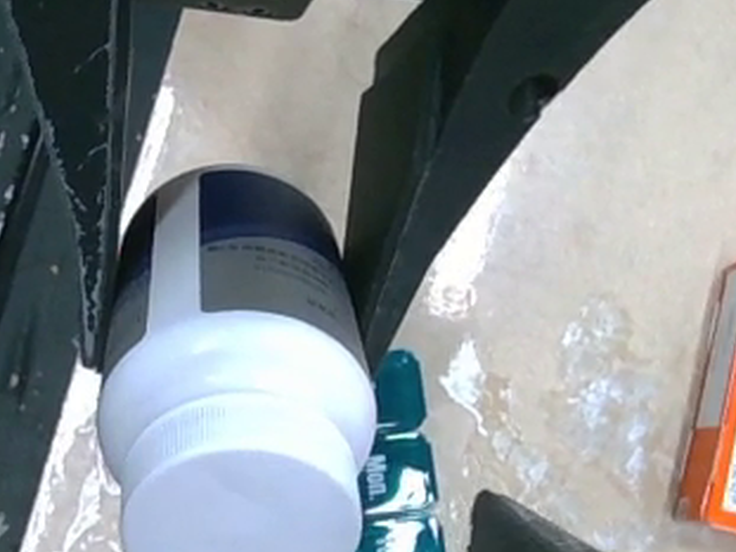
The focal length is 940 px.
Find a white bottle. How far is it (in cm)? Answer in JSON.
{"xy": [235, 418], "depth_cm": 14.2}
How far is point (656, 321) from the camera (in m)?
0.347
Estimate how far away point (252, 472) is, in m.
0.141
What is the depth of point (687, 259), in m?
0.349
